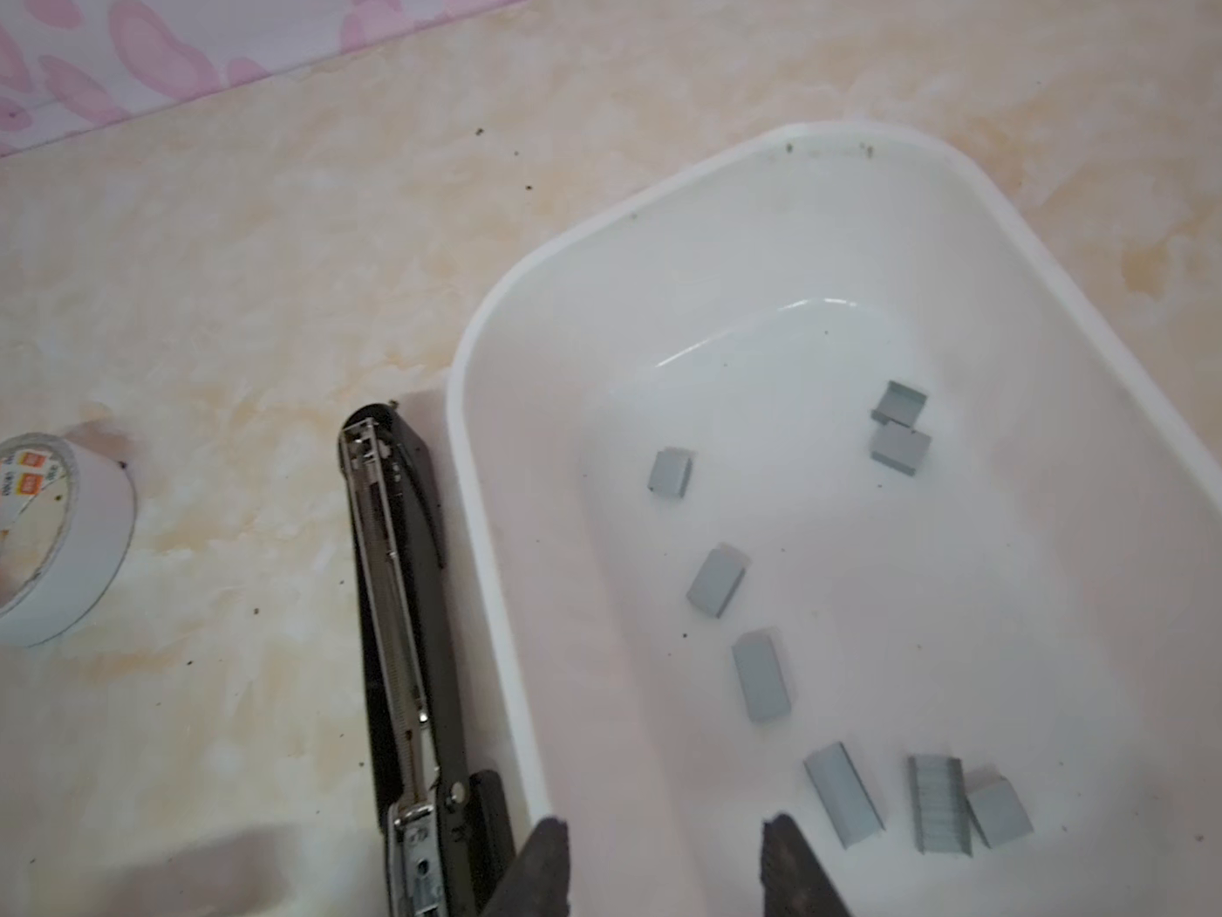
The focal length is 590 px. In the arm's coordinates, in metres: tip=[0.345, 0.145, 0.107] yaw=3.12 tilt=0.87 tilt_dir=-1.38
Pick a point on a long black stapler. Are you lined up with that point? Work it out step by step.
Long black stapler: at (408, 626)
Where the gripper would land if lowered vertically: (726, 808)
Gap right in the image ≈ -0.102 m
Gap up in the image ≈ 0.052 m
Image right, in the arm's axes = (cos(yaw), sin(yaw)) = (cos(3.12), sin(3.12)) = (-1.000, 0.022)
Image up, in the arm's axes = (-sin(yaw), cos(yaw)) = (-0.022, -1.000)
Move = gap right · image right + gap up · image up = -0.102 · (-1.000, 0.022) + 0.052 · (-0.022, -1.000) = (0.101, -0.054) m
Target = tip + move = (0.345, 0.145) + (0.101, -0.054) = (0.446, 0.091) m
Distance to move = √(0.101² + (-0.054)²) = 0.115 m
Lined up (within 0.02 m)? 0.115 ≥ 0.02, so no
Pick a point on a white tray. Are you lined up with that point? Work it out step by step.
White tray: at (475, 497)
Where the gripper would land if lowered vertically: (726, 808)
Gap right in the image ≈ -0.057 m
Gap up in the image ≈ 0.075 m
Image right, in the arm's axes = (cos(yaw), sin(yaw)) = (cos(3.12), sin(3.12)) = (-1.000, 0.022)
Image up, in the arm's axes = (-sin(yaw), cos(yaw)) = (-0.022, -1.000)
Move = gap right · image right + gap up · image up = -0.057 · (-1.000, 0.022) + 0.075 · (-0.022, -1.000) = (0.055, -0.076) m
Target = tip + move = (0.345, 0.145) + (0.055, -0.076) = (0.400, 0.069) m
Distance to move = √(0.055² + (-0.076)²) = 0.094 m
Lined up (within 0.02 m)? 0.094 ≥ 0.02, so no
